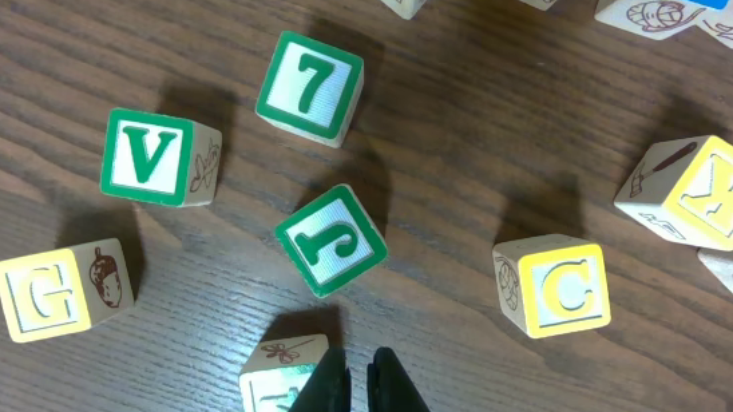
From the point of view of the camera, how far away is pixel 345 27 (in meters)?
0.177

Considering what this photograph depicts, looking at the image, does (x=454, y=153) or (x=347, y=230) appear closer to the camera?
(x=347, y=230)

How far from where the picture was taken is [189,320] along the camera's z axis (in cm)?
18.1

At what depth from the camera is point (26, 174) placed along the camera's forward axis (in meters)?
0.178

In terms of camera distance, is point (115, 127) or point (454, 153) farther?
point (454, 153)

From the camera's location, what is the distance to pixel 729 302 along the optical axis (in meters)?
0.183

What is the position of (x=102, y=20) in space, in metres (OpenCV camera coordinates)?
(-0.108, -0.076, 0.176)

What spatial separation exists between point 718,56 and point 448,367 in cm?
16.7

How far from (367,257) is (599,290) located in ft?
0.268

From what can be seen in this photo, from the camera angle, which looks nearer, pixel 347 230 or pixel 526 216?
pixel 347 230

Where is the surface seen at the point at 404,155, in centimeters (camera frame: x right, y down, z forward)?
(1.5, -2.0, 17.9)

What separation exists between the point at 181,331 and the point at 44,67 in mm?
123

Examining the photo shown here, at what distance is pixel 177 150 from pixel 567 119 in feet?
0.495

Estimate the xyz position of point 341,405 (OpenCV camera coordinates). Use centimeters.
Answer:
(-0.4, 3.4, 7.3)

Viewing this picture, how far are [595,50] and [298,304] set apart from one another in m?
0.160

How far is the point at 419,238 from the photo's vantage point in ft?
0.592

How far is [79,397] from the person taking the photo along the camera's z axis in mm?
182

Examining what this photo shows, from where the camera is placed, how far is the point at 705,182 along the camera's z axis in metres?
0.150

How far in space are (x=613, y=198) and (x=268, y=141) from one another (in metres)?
0.144

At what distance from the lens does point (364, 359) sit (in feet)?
0.598

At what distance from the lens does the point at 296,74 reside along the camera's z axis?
0.482 ft
